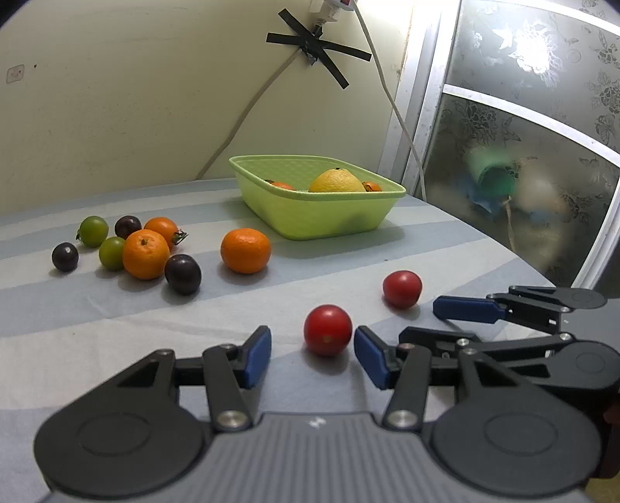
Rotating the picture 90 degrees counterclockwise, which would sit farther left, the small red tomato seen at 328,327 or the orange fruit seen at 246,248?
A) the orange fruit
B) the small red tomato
A)
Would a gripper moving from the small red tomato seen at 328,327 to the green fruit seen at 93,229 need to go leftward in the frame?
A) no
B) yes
B)
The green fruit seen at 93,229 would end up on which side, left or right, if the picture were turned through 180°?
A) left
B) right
B)
